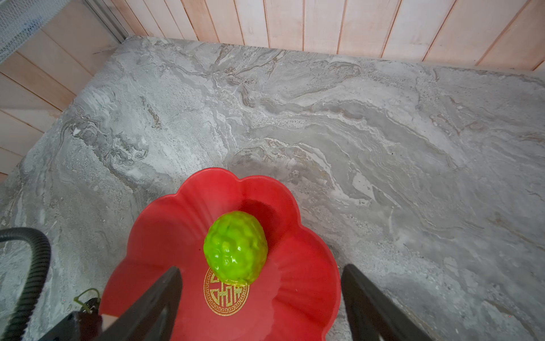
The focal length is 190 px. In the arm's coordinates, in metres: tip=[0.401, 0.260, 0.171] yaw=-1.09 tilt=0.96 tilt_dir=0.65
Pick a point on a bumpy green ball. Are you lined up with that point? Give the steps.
Bumpy green ball: pixel (235, 247)
Spot straight below the gripper: (286, 273)
Gap right in the picture ≈ -0.040 m
Gap up in the picture ≈ 0.021 m
Picture right, in the arm's axes = (cos(yaw), sin(yaw)) = (cos(-1.09), sin(-1.09)) = (0.462, -0.887)
Picture up, in the arm's axes = (-sin(yaw), cos(yaw)) = (0.887, 0.462)
Move = gap right · picture right + gap up · picture up = -0.040 · (0.462, -0.887) + 0.021 · (0.887, 0.462) = (0.000, 0.045) m
Goal = tip + move = (0.401, 0.260) + (0.000, 0.045) = (0.401, 0.305) m
Length of the move = √(0.000² + 0.045²) = 0.045 m
Lined up (within 0.02 m)? 0.045 ≥ 0.02, so no
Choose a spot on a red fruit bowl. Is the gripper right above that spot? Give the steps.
Red fruit bowl: pixel (286, 307)
Spot straight below the gripper: (286, 273)
Gap right in the picture ≈ -0.002 m
Gap up in the picture ≈ -0.030 m
Picture right, in the arm's axes = (cos(yaw), sin(yaw)) = (cos(-1.09), sin(-1.09)) = (0.462, -0.887)
Picture up, in the arm's axes = (-sin(yaw), cos(yaw)) = (0.887, 0.462)
Move = gap right · picture right + gap up · picture up = -0.002 · (0.462, -0.887) + (-0.030) · (0.887, 0.462) = (-0.028, -0.012) m
Goal = tip + move = (0.401, 0.260) + (-0.028, -0.012) = (0.373, 0.248) m
Length of the move = √((-0.028)² + (-0.012)²) = 0.030 m
Lined up (within 0.02 m)? 0.030 ≥ 0.02, so no
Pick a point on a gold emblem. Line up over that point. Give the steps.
Gold emblem: pixel (226, 297)
Spot straight below the gripper: (286, 273)
Gap right in the picture ≈ -0.076 m
Gap up in the picture ≈ -0.024 m
Picture right, in the arm's axes = (cos(yaw), sin(yaw)) = (cos(-1.09), sin(-1.09)) = (0.462, -0.887)
Picture up, in the arm's axes = (-sin(yaw), cos(yaw)) = (0.887, 0.462)
Move = gap right · picture right + gap up · picture up = -0.076 · (0.462, -0.887) + (-0.024) · (0.887, 0.462) = (-0.056, 0.056) m
Goal = tip + move = (0.401, 0.260) + (-0.056, 0.056) = (0.345, 0.316) m
Length of the move = √((-0.056)² + 0.056²) = 0.079 m
Lined up already (within 0.02 m)? 0.079 ≥ 0.02, so no
